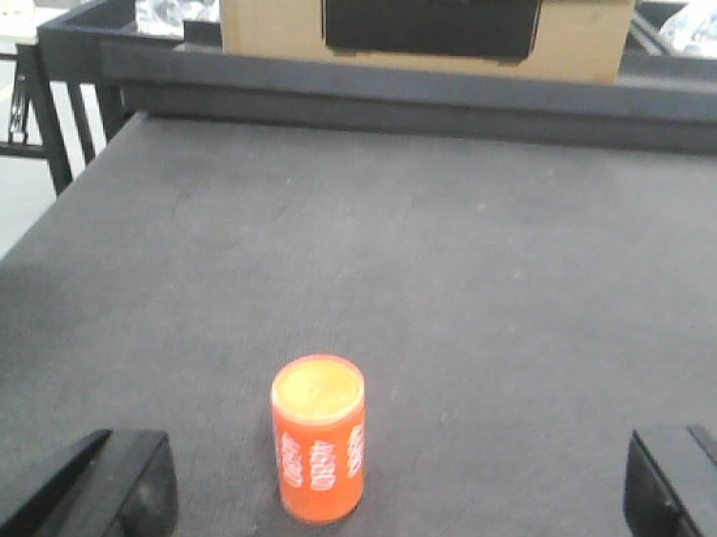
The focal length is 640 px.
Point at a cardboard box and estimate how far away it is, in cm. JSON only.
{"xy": [539, 39], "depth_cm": 75.4}
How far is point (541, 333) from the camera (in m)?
0.493
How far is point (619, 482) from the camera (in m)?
0.383
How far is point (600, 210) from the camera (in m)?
0.663
